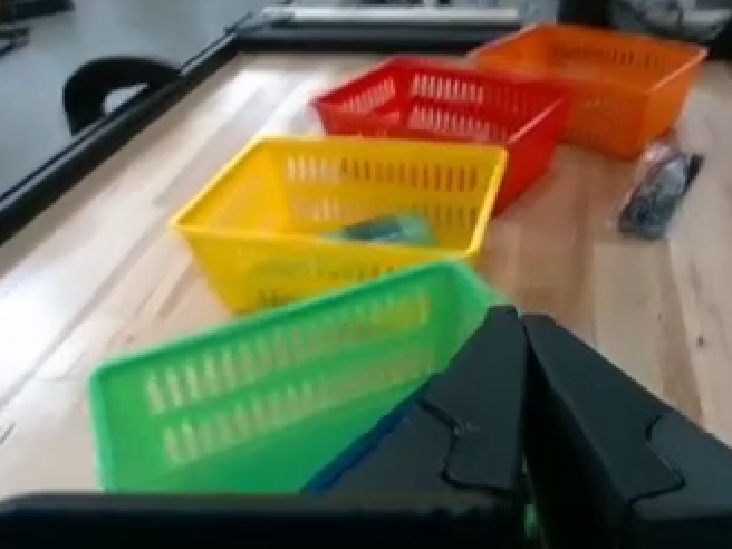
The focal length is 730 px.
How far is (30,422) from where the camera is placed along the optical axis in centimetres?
37.2

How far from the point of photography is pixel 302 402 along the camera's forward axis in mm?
348

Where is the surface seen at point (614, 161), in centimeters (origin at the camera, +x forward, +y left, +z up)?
(55.8, -20.0, 9.0)

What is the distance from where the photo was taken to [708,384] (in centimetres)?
33.7

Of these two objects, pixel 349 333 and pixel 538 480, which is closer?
pixel 538 480

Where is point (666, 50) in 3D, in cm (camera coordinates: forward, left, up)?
(61.2, -27.0, 20.2)

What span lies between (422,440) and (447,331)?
29.2cm

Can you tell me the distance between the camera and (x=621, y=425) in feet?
0.225

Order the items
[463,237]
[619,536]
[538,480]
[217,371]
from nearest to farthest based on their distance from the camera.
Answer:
[619,536]
[538,480]
[217,371]
[463,237]

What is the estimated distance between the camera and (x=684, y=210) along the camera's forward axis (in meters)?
0.482

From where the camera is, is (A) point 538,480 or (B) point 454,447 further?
(A) point 538,480

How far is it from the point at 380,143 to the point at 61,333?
0.735 feet

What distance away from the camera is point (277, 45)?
0.890 meters

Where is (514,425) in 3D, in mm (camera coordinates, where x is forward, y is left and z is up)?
(71, -15, -15)

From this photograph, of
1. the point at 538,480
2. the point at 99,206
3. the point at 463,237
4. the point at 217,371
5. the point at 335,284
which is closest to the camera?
the point at 538,480

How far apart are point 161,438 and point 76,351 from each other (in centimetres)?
12.0

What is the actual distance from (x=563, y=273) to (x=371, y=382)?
0.492ft

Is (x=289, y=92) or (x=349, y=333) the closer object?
(x=349, y=333)

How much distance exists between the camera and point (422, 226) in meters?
0.460

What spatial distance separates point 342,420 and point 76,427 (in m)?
0.128

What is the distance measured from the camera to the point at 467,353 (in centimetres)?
8.9

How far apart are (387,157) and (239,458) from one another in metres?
0.230

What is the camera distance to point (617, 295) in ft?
1.345
